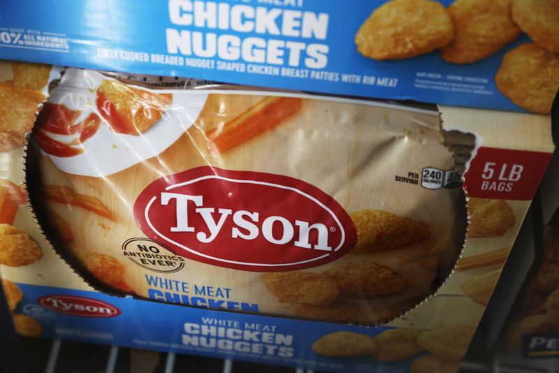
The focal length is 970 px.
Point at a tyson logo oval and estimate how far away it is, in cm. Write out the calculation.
Location: (245, 221)
Opposite edges: (134, 206), (354, 233)
Span in the image = sqrt((354 - 134)**2 + (233 - 206)**2) = 222 px
Real span ~ 16.7 cm
Distance = focal length * real span / span in the image = 970 * 16.7 / 222 = 73.0 cm
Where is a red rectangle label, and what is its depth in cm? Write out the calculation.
Location: (505, 173)
Opposite edges: (465, 179), (546, 167)
Span in the image = sqrt((546 - 465)**2 + (179 - 167)**2) = 82 px
Real span ~ 5.8 cm
Distance = focal length * real span / span in the image = 970 * 5.8 / 82 = 68.6 cm
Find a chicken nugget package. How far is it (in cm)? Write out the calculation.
Location: (247, 198)
Opposite edges: (27, 163), (464, 230)
Span in the image = sqrt((464 - 27)**2 + (230 - 163)**2) = 442 px
Real span ~ 32.7 cm
Distance = focal length * real span / span in the image = 970 * 32.7 / 442 = 71.8 cm
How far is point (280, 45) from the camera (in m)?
0.654
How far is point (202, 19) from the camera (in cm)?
64.9
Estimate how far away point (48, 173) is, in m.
0.727
